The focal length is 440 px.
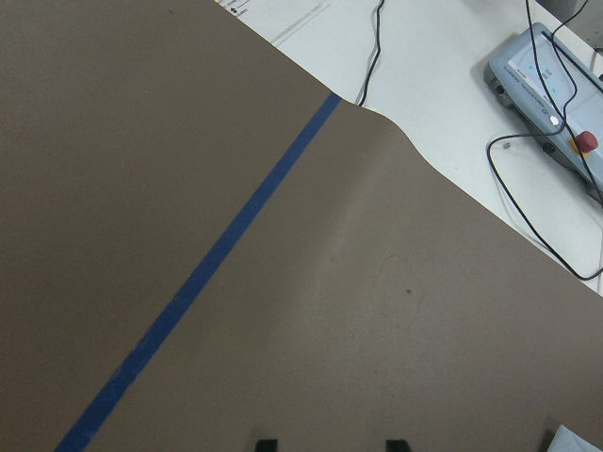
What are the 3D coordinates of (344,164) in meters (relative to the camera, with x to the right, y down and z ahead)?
(0.032, -0.048, 0.329)

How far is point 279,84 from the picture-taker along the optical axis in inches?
13.28

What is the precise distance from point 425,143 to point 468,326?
0.29 metres

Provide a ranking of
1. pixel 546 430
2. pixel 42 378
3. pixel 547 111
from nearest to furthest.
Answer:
pixel 42 378, pixel 546 430, pixel 547 111

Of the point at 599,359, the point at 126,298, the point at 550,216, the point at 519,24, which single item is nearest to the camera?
the point at 126,298

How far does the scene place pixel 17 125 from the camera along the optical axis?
0.24 meters

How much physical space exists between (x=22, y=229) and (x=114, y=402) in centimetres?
10.0

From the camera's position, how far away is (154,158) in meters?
0.27

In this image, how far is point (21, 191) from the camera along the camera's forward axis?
0.23m

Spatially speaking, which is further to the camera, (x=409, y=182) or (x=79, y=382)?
(x=409, y=182)

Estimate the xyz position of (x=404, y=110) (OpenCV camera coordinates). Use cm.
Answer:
(12.9, -14.8, 55.0)

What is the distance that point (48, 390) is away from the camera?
20.0 centimetres

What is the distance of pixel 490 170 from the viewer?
1.862 feet

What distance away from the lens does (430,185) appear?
356 mm

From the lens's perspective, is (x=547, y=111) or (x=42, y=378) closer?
(x=42, y=378)

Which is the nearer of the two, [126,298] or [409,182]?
[126,298]

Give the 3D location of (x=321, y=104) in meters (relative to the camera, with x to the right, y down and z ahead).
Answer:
(0.016, -0.098, 0.346)

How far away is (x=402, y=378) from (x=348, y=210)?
11.7cm

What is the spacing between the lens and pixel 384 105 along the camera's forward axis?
0.54 m

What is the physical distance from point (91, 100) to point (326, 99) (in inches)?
6.73

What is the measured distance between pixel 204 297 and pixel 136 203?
0.07 m

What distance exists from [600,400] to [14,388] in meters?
0.39

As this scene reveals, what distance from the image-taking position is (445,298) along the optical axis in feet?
1.03
